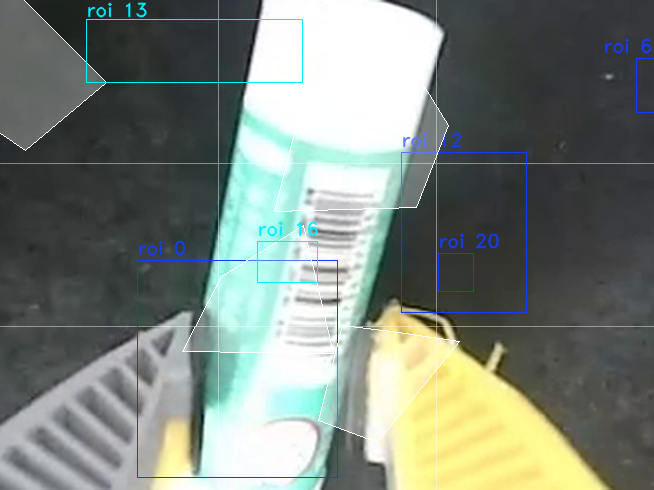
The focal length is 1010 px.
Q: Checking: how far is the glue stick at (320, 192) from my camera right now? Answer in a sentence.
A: From the lens, the glue stick at (320, 192) is about 12.0 centimetres away.
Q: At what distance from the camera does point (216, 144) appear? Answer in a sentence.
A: The depth of point (216, 144) is 13.2 centimetres.
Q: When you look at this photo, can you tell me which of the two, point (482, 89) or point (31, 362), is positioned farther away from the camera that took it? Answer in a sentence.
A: Given point (482, 89) and point (31, 362), the farther one from the lens is point (31, 362).
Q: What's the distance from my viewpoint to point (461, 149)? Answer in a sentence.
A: Point (461, 149) has a depth from the camera of 13.1 centimetres.
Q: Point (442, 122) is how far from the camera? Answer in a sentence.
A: The distance between the lens and point (442, 122) is 13.0 centimetres.
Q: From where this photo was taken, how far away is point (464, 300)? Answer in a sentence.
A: Point (464, 300) is at a depth of 14.1 centimetres.
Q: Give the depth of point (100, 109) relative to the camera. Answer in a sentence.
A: The scene depth at point (100, 109) is 13.0 centimetres.
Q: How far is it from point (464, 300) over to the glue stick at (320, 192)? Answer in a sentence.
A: Measured in 3D, the distance from point (464, 300) to the glue stick at (320, 192) is 3.2 centimetres.
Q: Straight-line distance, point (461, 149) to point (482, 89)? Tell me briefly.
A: Straight-line distance, point (461, 149) to point (482, 89): 0.8 centimetres.
